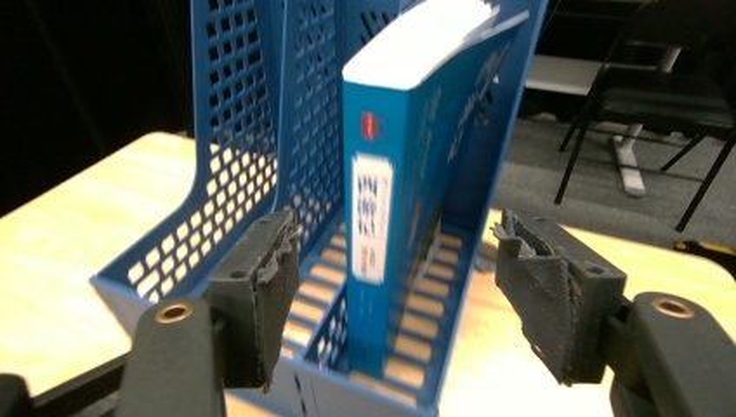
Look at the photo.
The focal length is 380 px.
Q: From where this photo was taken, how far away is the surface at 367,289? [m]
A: 0.240 metres from the camera.
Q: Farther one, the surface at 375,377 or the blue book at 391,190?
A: The surface at 375,377.
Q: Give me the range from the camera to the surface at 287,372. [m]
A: The surface at 287,372 sits about 0.221 metres away.
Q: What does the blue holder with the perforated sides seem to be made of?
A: It seems to be made of plastic.
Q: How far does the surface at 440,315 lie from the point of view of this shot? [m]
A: About 0.347 metres from the camera.
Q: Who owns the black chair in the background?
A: I can't tell from the photo who owns the chair.
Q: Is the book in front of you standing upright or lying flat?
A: The book is standing upright.
